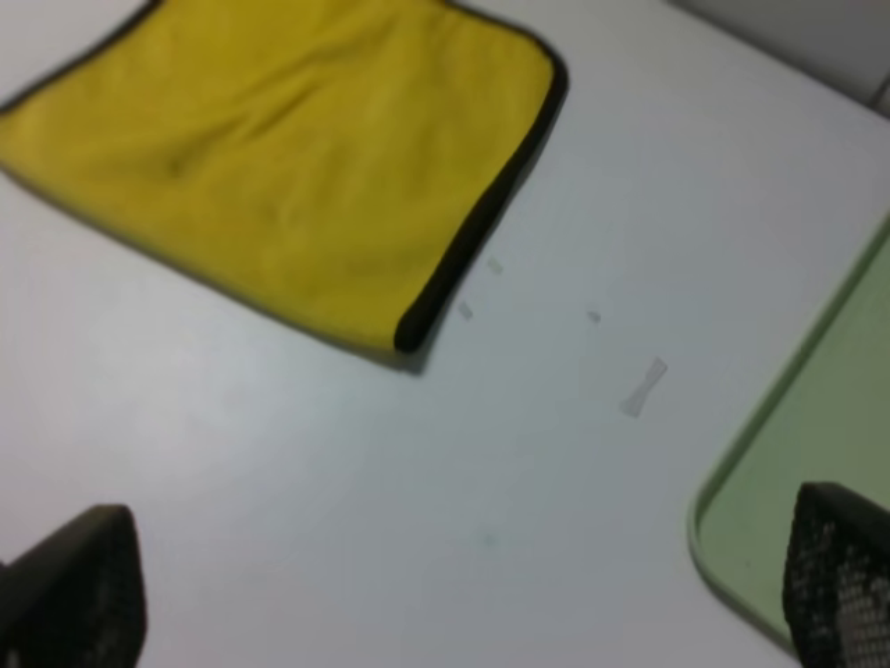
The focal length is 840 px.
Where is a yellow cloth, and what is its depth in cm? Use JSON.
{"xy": [301, 152], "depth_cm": 48.3}
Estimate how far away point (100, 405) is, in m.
0.426
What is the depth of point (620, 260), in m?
0.477
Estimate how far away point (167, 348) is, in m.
0.442
